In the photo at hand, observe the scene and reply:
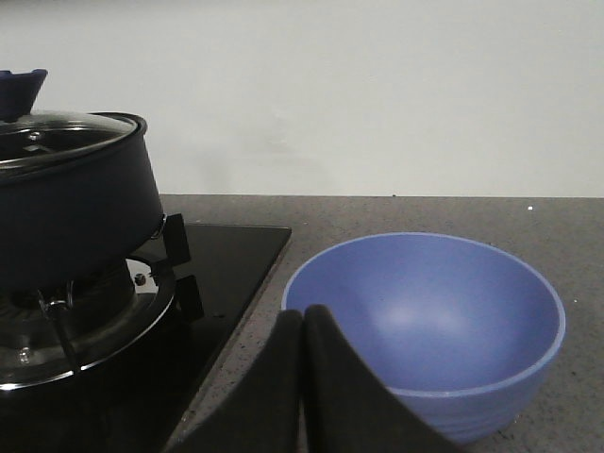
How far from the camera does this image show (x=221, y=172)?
0.608 m

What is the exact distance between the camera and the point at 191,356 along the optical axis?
327mm

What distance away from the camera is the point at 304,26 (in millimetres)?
520

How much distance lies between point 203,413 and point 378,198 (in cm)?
34.5

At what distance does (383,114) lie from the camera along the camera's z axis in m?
0.544

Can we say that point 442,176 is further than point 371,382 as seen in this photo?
Yes

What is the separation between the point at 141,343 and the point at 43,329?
0.066 metres

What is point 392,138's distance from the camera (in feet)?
1.815

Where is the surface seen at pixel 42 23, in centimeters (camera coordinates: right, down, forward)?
(-31.9, -23.5, 56.5)

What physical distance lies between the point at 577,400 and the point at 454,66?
1.195 ft

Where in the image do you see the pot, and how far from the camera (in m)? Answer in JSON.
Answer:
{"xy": [71, 203], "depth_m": 0.292}

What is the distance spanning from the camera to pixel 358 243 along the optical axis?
0.320m

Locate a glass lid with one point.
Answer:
(57, 140)

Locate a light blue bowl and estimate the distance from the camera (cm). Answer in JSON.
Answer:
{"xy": [425, 326], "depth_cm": 31.9}

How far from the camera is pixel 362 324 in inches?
12.90

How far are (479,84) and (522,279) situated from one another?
0.314 metres

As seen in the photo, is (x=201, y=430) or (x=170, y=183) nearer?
(x=201, y=430)

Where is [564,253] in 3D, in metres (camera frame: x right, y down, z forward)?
(0.232, 0.033, 0.418)

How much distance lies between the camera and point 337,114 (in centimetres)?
55.2

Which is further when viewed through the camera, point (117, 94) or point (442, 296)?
point (117, 94)
